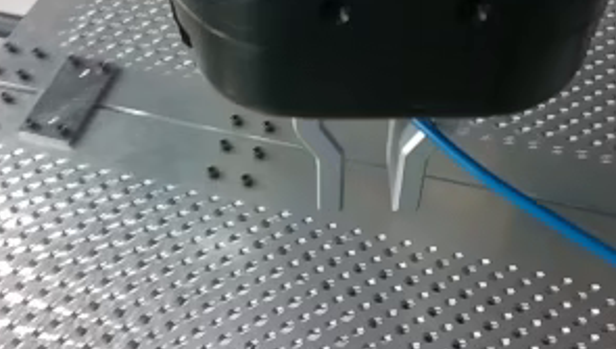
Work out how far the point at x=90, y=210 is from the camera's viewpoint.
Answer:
The camera is 0.516 m from the point at x=90, y=210.
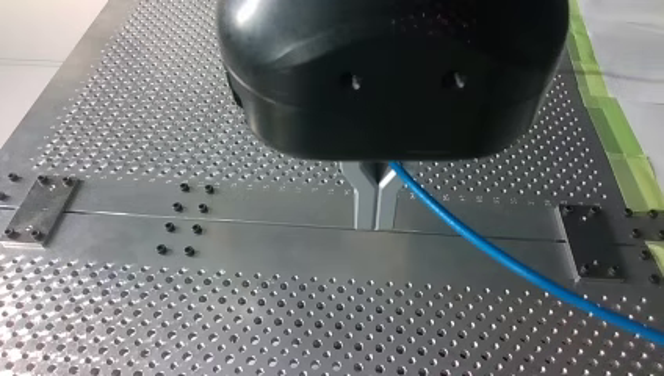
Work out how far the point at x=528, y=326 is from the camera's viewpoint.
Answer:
The camera is 0.471 m from the point at x=528, y=326.
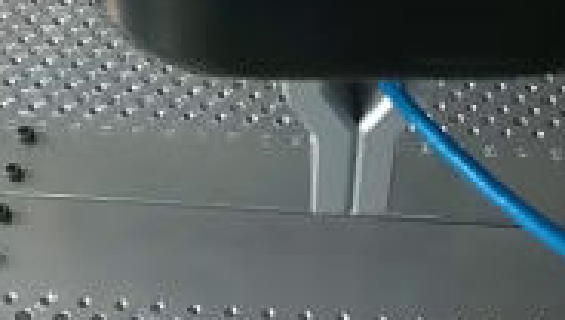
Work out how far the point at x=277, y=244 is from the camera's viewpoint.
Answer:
The camera is 0.528 m from the point at x=277, y=244.
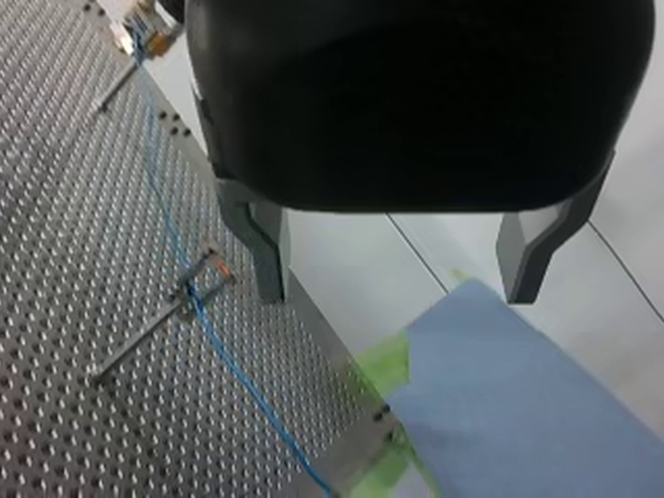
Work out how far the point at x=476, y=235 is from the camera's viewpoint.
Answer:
The camera is 1.403 m from the point at x=476, y=235.
